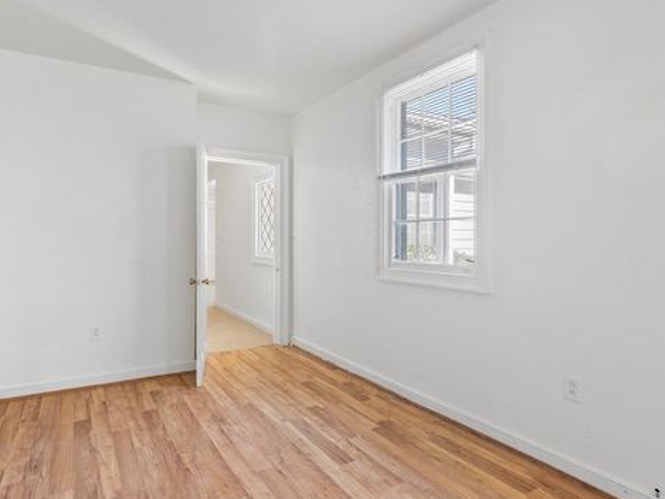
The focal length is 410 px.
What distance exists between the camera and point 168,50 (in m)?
2.79

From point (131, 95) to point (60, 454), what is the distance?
261 centimetres

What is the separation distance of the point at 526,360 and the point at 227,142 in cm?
315

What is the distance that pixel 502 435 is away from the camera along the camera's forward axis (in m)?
2.46

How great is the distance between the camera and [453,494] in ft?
6.47

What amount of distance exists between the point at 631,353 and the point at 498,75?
155cm

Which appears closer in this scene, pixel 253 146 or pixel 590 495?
pixel 590 495

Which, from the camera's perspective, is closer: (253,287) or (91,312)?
(91,312)

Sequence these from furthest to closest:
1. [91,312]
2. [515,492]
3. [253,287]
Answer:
[253,287]
[91,312]
[515,492]

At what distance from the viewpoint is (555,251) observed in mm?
2219

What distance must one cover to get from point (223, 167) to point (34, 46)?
12.3 ft

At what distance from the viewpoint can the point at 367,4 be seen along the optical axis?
234 cm

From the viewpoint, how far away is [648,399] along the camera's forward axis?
1.93m

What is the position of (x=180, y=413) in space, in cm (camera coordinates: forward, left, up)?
(268, 102, -109)

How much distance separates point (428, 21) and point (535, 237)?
143 cm

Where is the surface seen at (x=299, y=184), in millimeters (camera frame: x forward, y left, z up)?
(4318, 360, 681)

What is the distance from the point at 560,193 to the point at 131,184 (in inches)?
117

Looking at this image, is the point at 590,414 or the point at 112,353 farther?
the point at 112,353

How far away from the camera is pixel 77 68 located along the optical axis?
2949 millimetres

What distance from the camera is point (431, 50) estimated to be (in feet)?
9.25

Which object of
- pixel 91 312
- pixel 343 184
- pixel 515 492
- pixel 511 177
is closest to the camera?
pixel 515 492

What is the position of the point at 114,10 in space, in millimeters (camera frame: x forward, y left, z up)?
(2266, 1283, 1402)

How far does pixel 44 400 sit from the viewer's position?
278 centimetres
